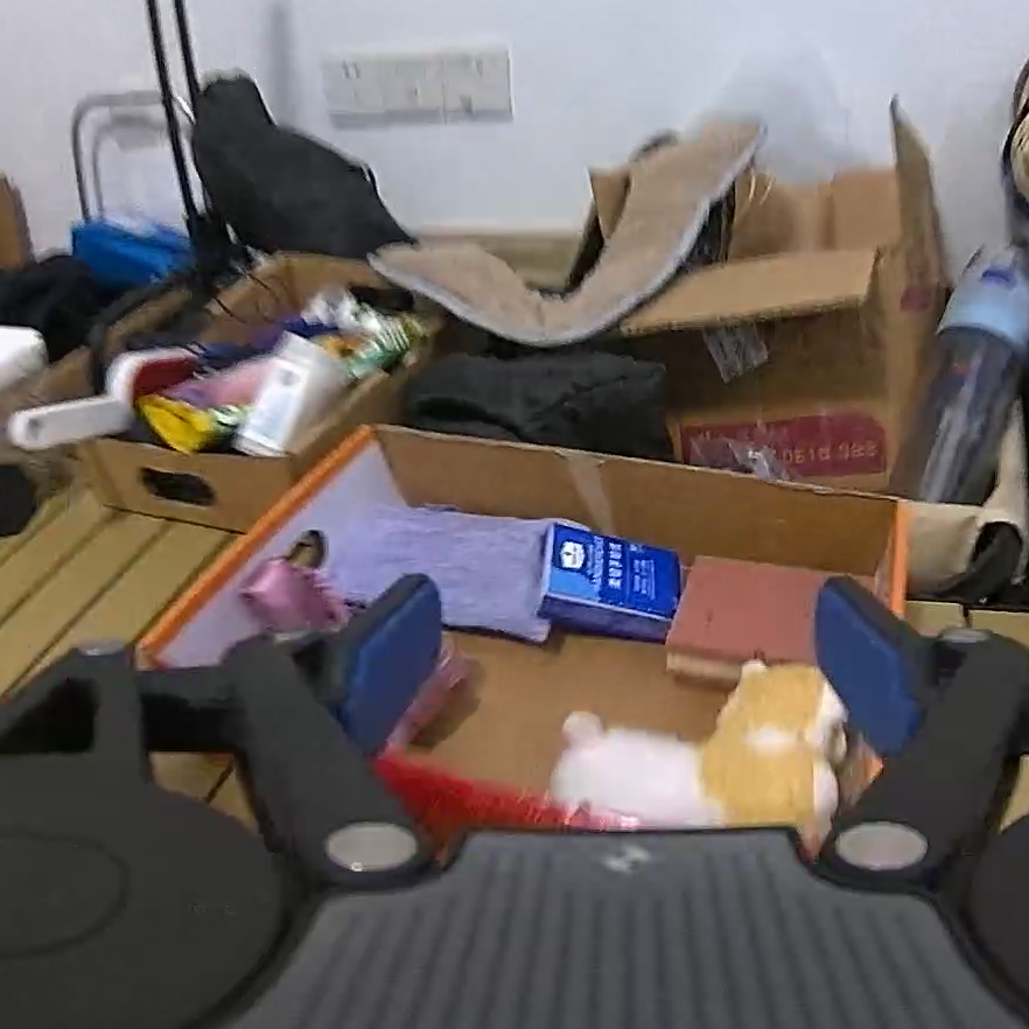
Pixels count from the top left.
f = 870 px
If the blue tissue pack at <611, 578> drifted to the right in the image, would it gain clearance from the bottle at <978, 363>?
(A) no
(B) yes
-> A
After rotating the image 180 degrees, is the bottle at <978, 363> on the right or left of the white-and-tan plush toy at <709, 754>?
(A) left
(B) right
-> A
